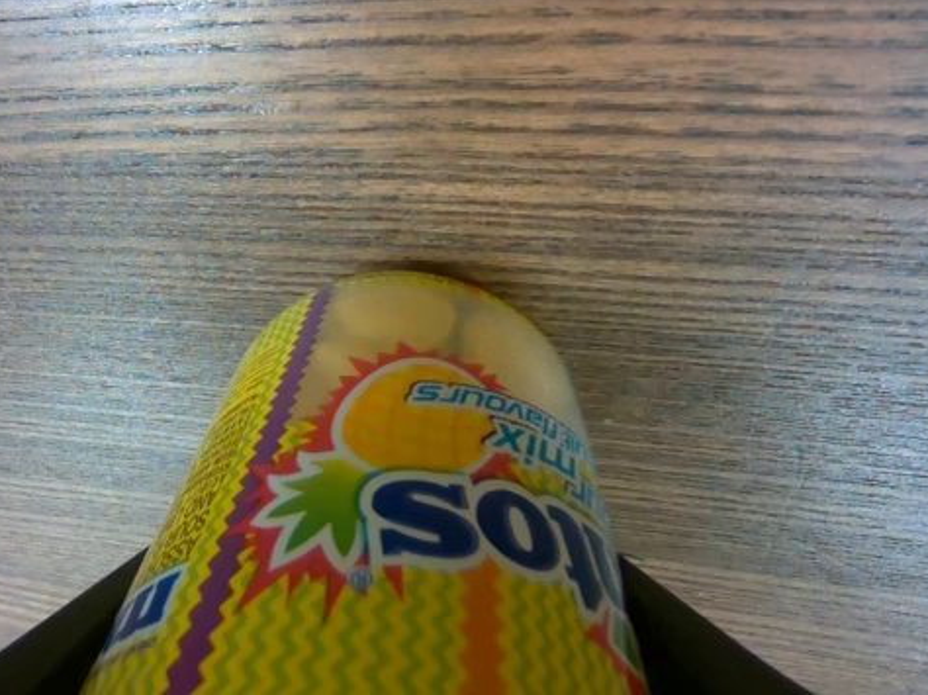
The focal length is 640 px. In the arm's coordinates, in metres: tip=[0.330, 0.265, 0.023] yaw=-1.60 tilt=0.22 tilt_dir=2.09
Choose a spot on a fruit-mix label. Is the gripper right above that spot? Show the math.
Fruit-mix label: pixel (382, 556)
Where the gripper would land: (412, 434)
Error right in the image ≈ 0.005 m (measured in the arm's xy plane; from this camera angle, the point appears left of the landing spot)
Error up in the image ≈ 0.032 m (measured in the arm's xy plane; from this camera angle, the point appears below the landing spot)
Image right, in the arm's axes = (cos(yaw), sin(yaw)) = (cos(-1.60), sin(-1.60)) = (-0.029, -1.000)
Image up, in the arm's axes = (-sin(yaw), cos(yaw)) = (1.000, -0.029)
Move = error right · image right + error up · image up = 0.005 · (-0.029, -1.000) + 0.032 · (1.000, -0.029) = (0.032, -0.006) m
Target = tip + move = (0.330, 0.265) + (0.032, -0.006) = (0.362, 0.259) m
Length of the move = √(0.032² + (-0.006)²) = 0.033 m
Lined up (within 0.02 m)? 0.033 ≥ 0.02, so no
